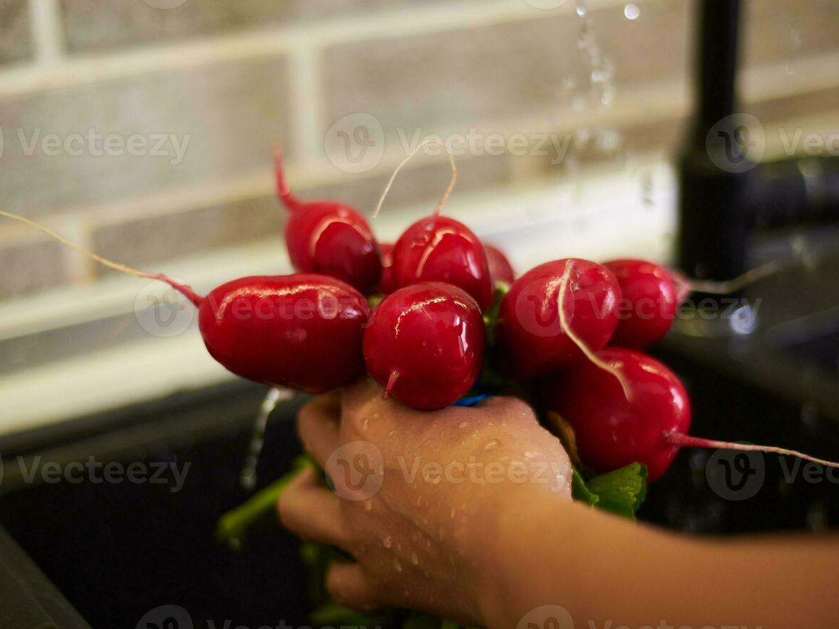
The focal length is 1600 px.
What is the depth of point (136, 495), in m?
0.52
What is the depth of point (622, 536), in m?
0.35
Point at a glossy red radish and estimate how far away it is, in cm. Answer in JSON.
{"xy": [268, 322], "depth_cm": 40.4}
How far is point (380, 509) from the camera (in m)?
0.40
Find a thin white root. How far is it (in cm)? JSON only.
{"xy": [579, 339], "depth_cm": 40.5}
